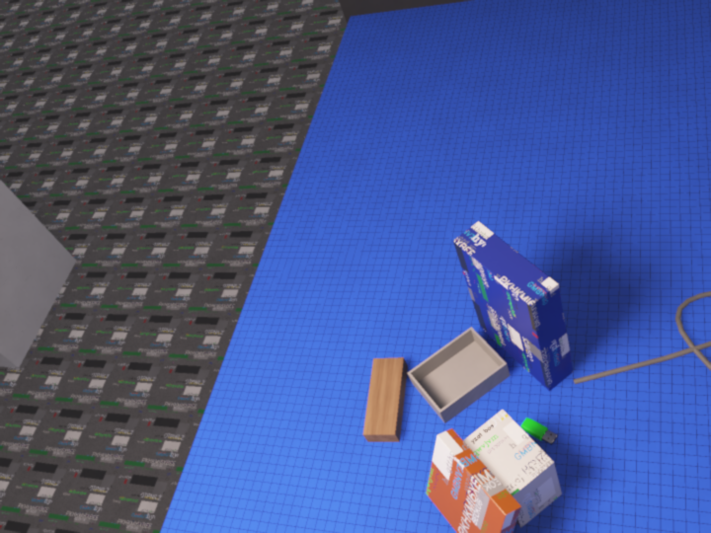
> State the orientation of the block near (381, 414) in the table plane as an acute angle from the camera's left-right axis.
82 deg
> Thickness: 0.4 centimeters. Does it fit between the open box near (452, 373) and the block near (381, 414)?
yes
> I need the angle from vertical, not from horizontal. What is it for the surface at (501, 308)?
0 deg
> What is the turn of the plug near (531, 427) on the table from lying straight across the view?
40 deg
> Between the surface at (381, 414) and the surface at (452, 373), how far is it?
9.8 centimeters
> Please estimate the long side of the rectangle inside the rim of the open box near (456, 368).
8.8 centimeters
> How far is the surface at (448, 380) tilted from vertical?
90 deg
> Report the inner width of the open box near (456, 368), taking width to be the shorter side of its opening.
6.1 centimeters
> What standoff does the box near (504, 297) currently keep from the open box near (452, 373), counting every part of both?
1.5 centimeters
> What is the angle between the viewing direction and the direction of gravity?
42 deg
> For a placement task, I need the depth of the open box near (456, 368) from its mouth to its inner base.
2.6 centimeters
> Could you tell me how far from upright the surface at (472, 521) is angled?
25 deg
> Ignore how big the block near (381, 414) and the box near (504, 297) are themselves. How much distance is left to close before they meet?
10.0 centimeters
